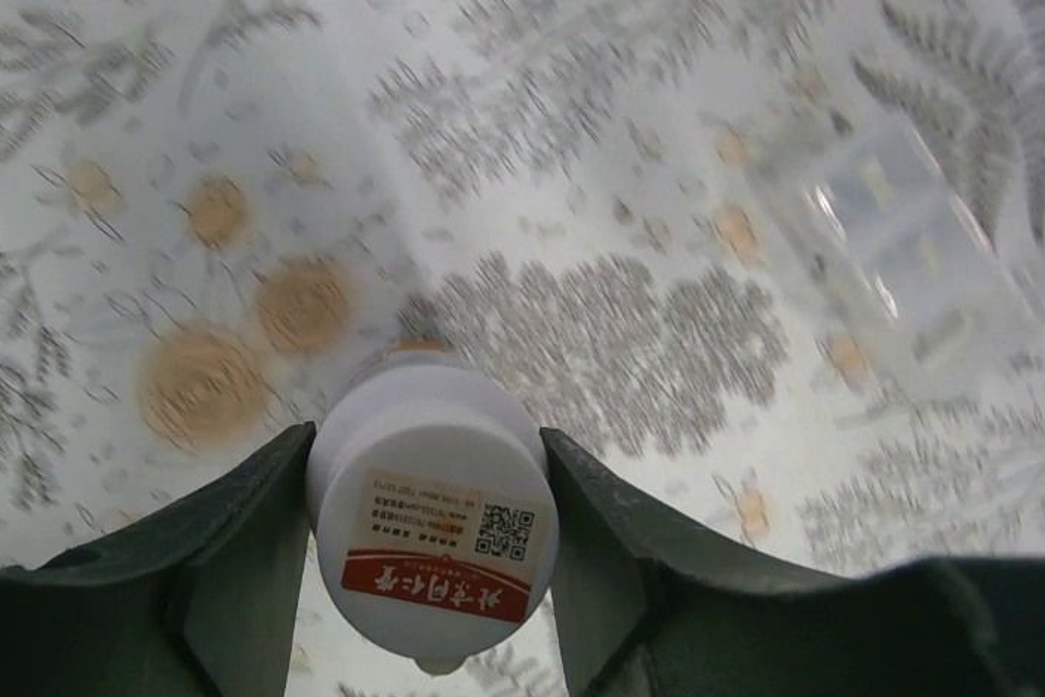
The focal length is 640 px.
Does the barcode need a smaller clear spot on the shelf than the white pill bottle located at (435, 519) before the robot sets it down?
yes
On a crowded shelf, which would be harder to squeeze into a gap, the white pill bottle located at (435, 519) or the barcode?
the white pill bottle
